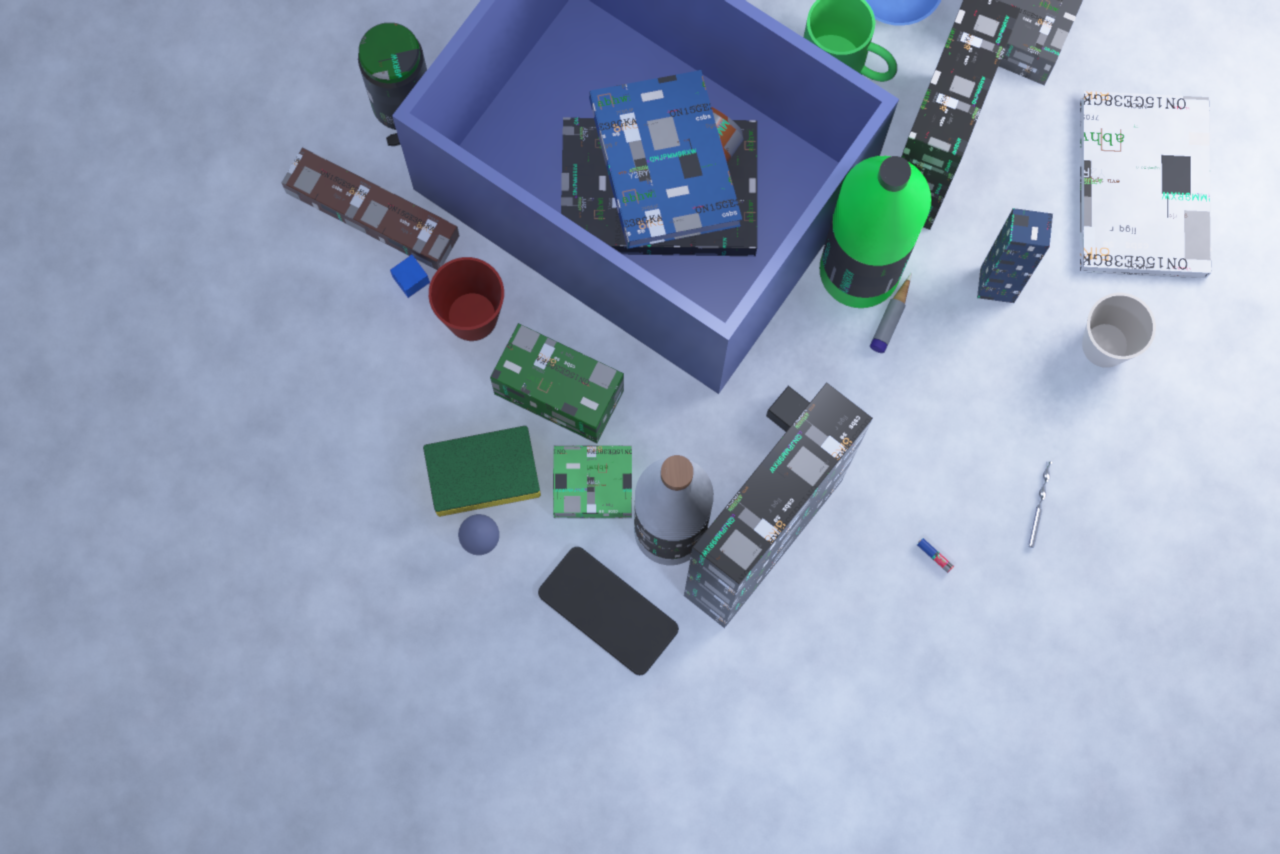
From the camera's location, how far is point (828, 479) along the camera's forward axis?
2027 mm

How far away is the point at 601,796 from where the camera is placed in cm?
219.5

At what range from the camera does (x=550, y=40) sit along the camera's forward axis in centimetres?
237.5

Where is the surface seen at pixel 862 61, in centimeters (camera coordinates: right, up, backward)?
(23.8, 39.0, -230.6)

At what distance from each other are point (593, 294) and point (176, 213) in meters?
0.468

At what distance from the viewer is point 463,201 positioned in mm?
2247

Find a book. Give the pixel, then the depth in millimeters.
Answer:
[664, 159], 2210 millimeters

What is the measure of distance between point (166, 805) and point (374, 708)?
0.230 m

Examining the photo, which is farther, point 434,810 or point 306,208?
point 306,208

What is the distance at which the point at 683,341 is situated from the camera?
2.187 meters

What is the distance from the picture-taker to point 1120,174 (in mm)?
2326

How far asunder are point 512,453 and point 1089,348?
613mm

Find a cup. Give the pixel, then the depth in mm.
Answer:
(1118,330), 2305 mm

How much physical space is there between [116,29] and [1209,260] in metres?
1.215

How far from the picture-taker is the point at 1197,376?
229.8 centimetres

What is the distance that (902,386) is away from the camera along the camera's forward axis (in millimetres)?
2293

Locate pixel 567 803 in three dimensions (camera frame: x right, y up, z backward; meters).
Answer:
(-0.074, -0.383, -2.193)
